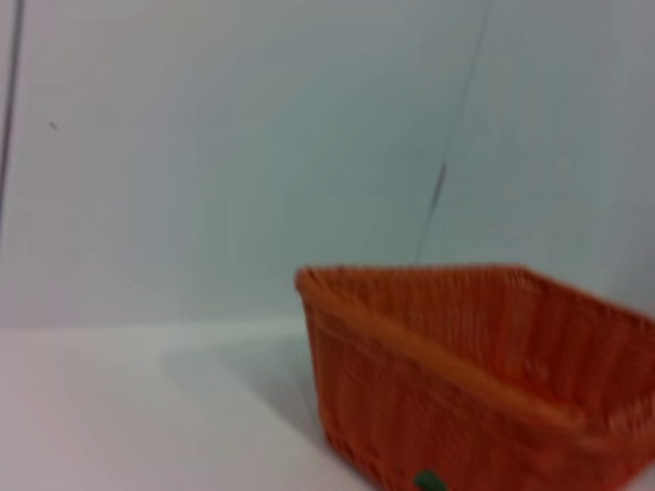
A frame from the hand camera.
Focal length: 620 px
**So is the point at 396,56 further from the camera than 200 millimeters, would you say? (Y/N)**
Y.

**So is the point at 348,428 further from the camera than 180 millimeters, would you say? (Y/N)**
Y.

**So is the point at 114,270 further from the camera than 200 millimeters, would you say? (Y/N)**
Y.

**So is the point at 255,17 further from the camera than 750 millimeters, would you say? (Y/N)**
N.

